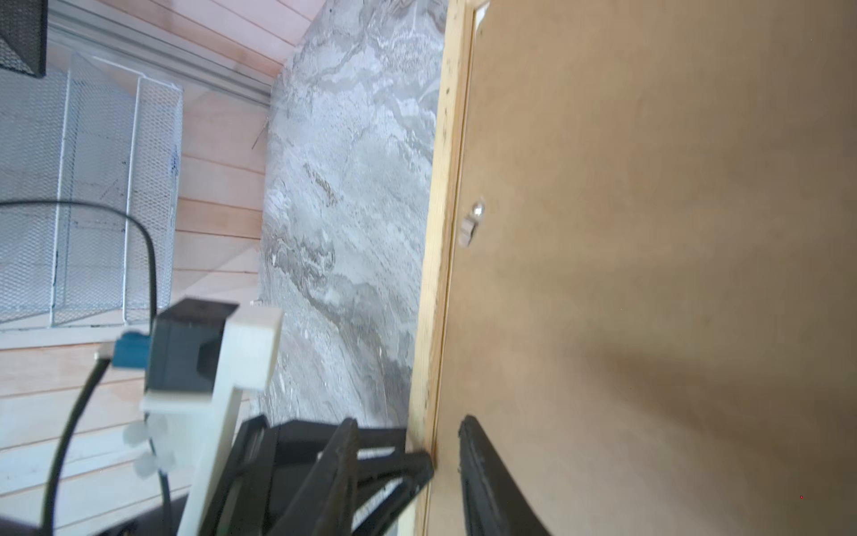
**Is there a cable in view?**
Yes, a dark cable is visible on the left.

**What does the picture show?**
A black gripper is next to a wood-edged brown panel on a grey marbled surface, with pale wooden planks and white wire mesh beside it.

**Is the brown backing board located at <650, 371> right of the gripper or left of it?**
Right.

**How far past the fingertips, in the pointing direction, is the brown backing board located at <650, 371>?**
1.2 cm.

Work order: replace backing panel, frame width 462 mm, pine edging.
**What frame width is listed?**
The listed frame width is 462 mm.

